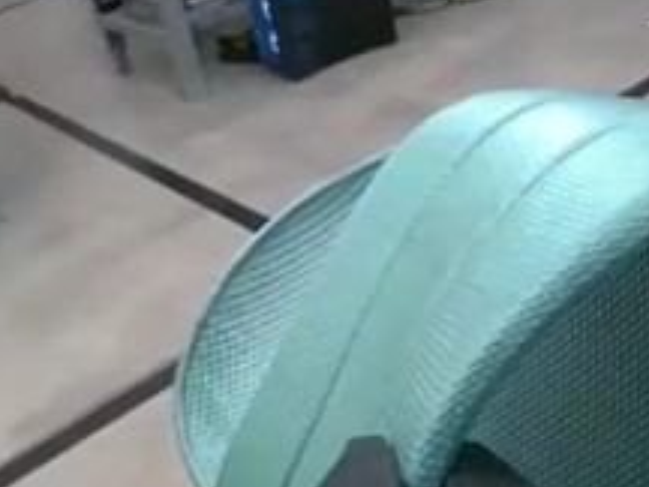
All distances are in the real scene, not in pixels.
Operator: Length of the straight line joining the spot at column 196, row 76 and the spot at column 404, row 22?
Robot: 2.7 feet
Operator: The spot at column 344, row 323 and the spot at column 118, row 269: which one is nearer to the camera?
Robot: the spot at column 344, row 323
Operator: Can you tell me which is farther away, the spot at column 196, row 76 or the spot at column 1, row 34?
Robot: the spot at column 1, row 34
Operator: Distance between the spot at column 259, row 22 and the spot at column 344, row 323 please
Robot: 11.2 feet
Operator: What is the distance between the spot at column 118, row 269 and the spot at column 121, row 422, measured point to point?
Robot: 2.2 feet
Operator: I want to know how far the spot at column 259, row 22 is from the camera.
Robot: 11.3 feet
